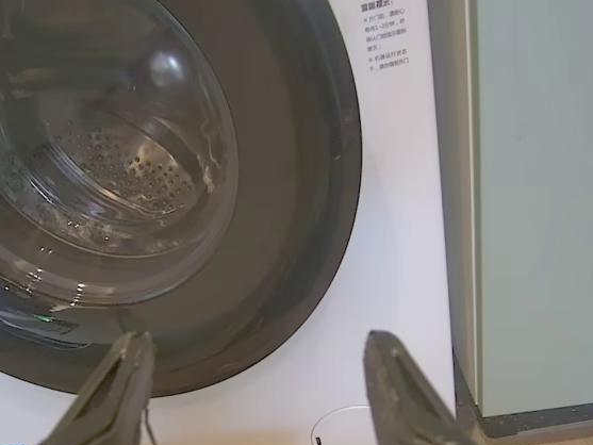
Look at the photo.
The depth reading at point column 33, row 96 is 17.2 inches.
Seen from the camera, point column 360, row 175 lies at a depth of 16.3 inches.
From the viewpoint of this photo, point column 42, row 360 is 19.9 inches away.
